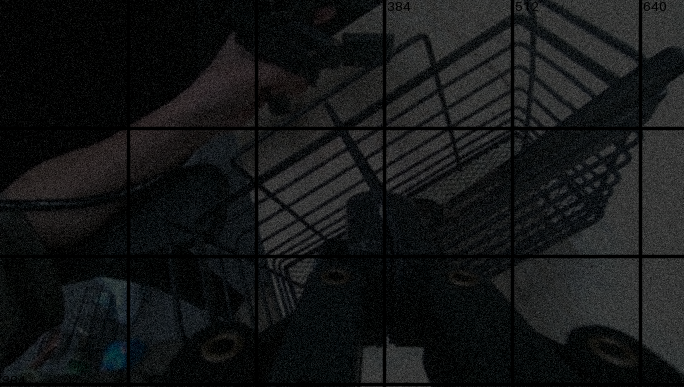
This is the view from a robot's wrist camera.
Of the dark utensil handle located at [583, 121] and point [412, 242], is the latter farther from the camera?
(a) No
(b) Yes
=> a
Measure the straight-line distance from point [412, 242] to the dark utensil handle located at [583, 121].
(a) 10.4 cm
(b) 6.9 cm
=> a
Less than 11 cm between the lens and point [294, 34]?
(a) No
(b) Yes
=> a
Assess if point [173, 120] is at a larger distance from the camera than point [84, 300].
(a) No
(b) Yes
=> a
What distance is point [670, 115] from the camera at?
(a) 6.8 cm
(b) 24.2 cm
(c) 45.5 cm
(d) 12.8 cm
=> b
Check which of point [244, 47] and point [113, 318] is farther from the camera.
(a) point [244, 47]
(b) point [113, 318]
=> b
